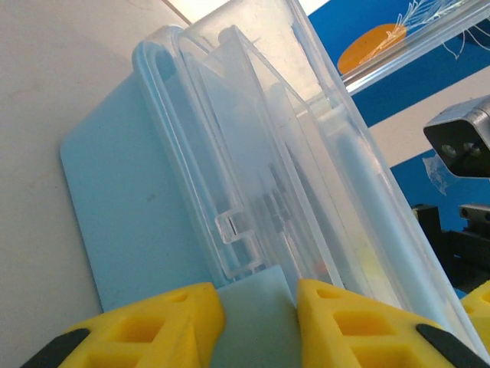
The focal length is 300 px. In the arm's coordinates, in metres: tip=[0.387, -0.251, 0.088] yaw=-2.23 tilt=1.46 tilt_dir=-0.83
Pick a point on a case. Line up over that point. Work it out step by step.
Case: pixel (256, 314)
Spot straight below the gripper: (250, 295)
Error right in the picture ≈ 0.001 m
Error up in the picture ≈ -0.006 m
Picture right, in the arm's axes = (cos(yaw), sin(yaw)) = (cos(-2.23), sin(-2.23)) = (-0.612, -0.790)
Picture up, in the arm's axes = (-sin(yaw), cos(yaw)) = (0.790, -0.612)
Move = error right · picture right + error up · picture up = 0.001 · (-0.612, -0.790) + (-0.006) · (0.790, -0.612) = (-0.005, 0.003) m
Target = tip + move = (0.387, -0.251) + (-0.005, 0.003) = (0.382, -0.248) m
Length of the move = √((-0.005)² + 0.003²) = 0.006 m
Lined up already (within 0.02 m)? 0.006 < 0.02, so yes
